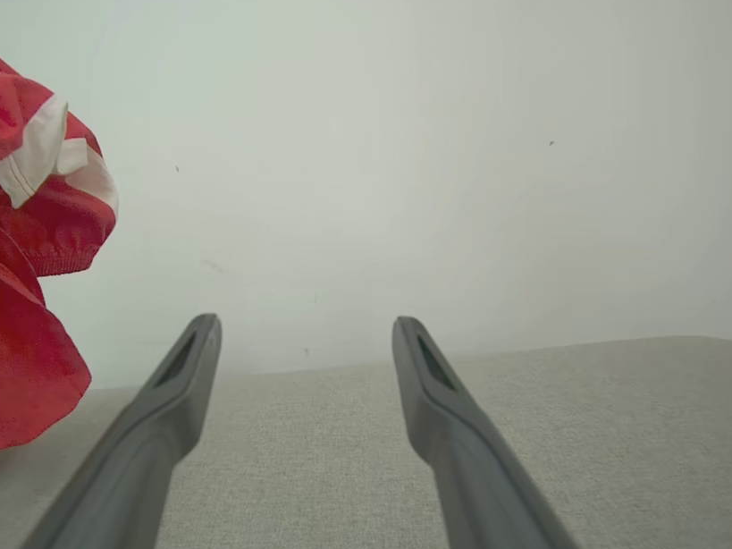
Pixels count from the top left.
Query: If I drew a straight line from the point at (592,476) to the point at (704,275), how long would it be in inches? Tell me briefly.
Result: Just about 21.9 inches.
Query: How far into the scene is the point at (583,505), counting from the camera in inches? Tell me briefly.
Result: I'd say 10.4 inches.
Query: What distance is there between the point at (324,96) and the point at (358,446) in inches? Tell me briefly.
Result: I get 18.5 inches.
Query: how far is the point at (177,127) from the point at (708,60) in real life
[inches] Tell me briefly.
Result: Looks like 28.4 inches.
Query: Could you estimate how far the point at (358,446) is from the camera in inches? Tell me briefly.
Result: 12.8 inches or so.
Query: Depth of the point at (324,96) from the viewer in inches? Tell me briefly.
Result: Maybe 23.8 inches.
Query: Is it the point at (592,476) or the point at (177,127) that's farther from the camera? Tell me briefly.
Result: The more distant is the point at (177,127).
